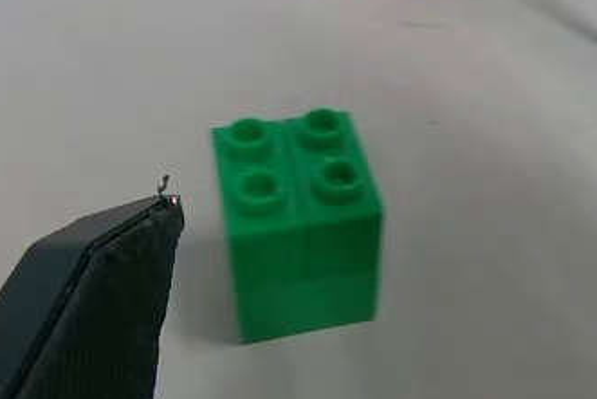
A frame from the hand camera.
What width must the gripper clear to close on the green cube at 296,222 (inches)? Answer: Around 1.2 inches
